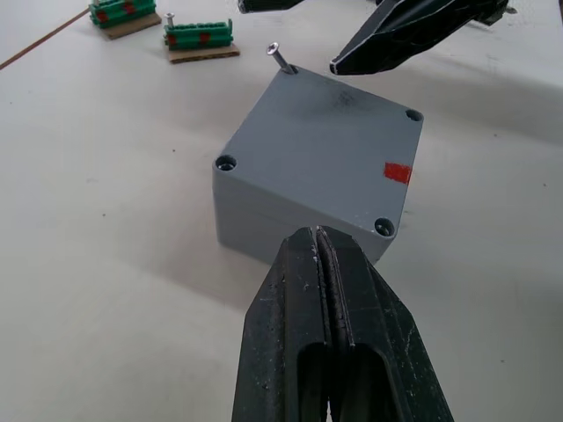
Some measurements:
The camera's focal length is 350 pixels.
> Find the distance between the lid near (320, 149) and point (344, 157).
Somewhere around 0.010 meters.
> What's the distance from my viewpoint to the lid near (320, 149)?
The lid near (320, 149) sits about 0.135 meters away.
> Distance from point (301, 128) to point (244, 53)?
approx 0.154 meters
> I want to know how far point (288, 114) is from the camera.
0.142 meters, roughly.
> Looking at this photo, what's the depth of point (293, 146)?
Around 0.134 meters.
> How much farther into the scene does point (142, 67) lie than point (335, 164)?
Point (142, 67) sits 0.106 meters further back.
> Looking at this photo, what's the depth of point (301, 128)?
Estimated at 0.139 meters.
